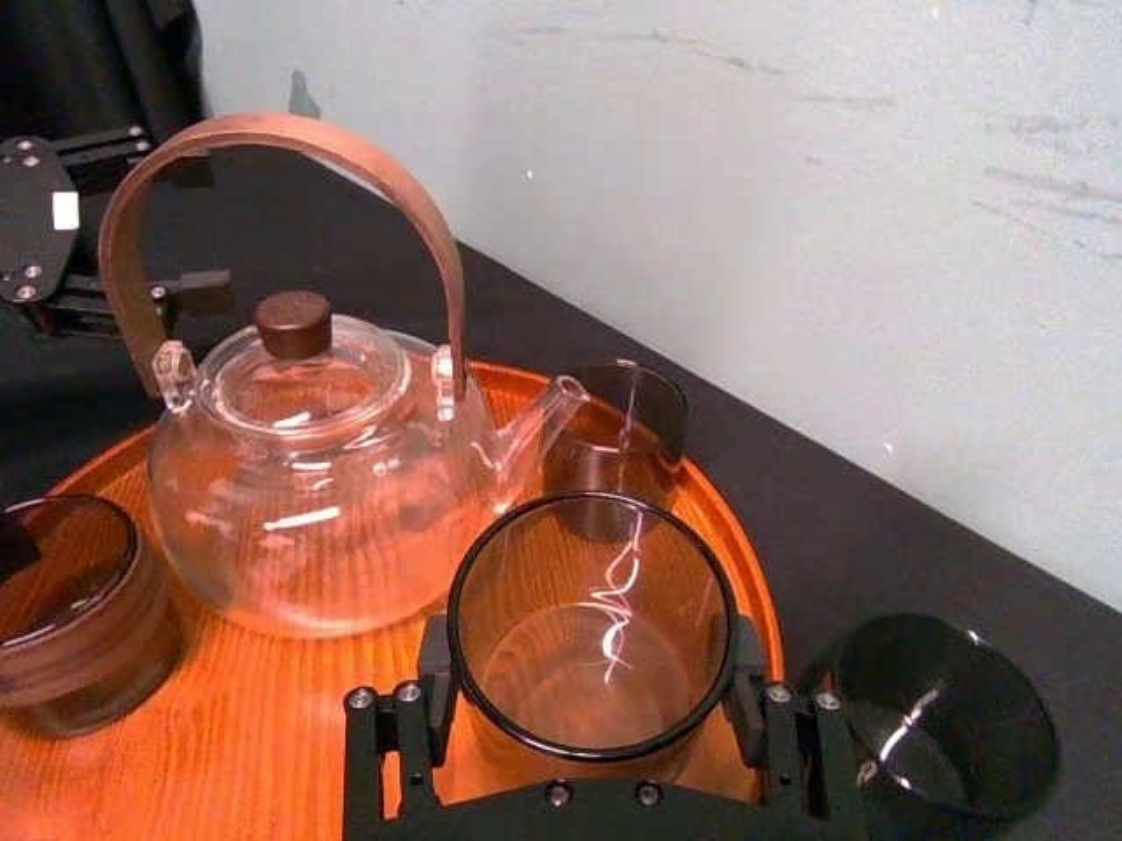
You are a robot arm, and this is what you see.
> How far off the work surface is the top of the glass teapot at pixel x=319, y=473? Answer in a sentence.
Its top is 187 millimetres up.
